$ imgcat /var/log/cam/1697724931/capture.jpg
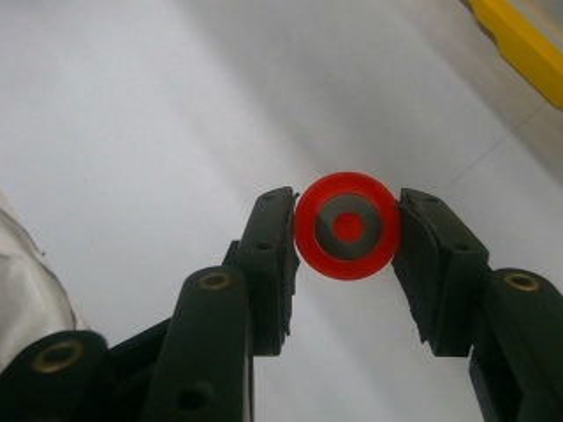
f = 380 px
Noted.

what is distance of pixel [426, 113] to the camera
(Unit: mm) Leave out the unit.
228
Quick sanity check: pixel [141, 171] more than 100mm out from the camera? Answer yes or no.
Yes
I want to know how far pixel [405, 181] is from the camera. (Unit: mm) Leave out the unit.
222
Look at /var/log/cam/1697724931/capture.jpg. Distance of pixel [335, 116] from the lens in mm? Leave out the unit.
235
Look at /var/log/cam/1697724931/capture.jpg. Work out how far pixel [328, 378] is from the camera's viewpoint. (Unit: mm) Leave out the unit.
206
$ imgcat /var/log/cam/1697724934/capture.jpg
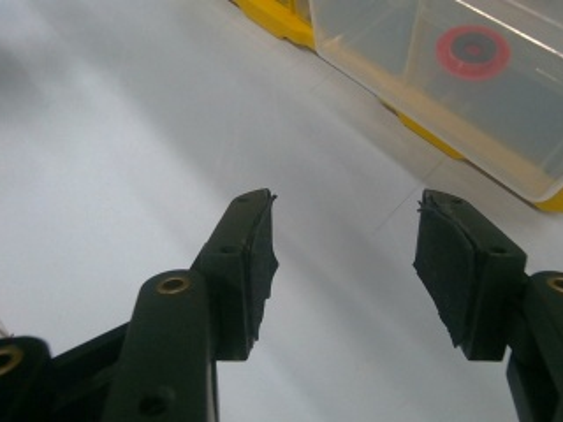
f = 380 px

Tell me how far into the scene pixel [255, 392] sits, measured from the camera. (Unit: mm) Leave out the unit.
224
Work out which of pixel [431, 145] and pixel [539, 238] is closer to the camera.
pixel [539, 238]
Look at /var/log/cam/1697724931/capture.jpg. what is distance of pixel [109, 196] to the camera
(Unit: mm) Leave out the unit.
243
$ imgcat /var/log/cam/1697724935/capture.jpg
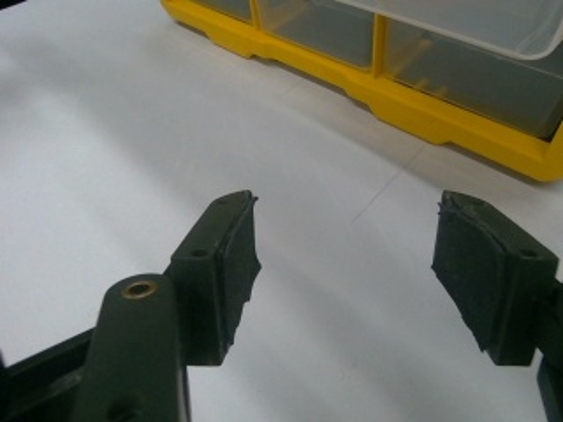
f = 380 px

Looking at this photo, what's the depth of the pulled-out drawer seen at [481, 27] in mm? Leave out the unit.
106
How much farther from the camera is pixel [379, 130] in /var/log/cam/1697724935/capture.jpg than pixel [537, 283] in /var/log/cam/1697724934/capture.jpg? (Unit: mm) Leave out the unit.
199
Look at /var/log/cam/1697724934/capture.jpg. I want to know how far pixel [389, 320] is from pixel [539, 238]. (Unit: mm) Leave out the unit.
115
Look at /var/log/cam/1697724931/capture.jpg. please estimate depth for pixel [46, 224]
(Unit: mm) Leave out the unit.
244
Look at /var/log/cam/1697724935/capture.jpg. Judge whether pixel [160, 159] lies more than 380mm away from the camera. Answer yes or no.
No
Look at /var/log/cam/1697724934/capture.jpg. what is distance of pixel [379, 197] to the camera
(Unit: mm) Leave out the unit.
266
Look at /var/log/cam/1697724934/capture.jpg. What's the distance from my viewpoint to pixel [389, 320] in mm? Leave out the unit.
230
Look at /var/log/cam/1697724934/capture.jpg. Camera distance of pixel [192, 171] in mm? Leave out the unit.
296
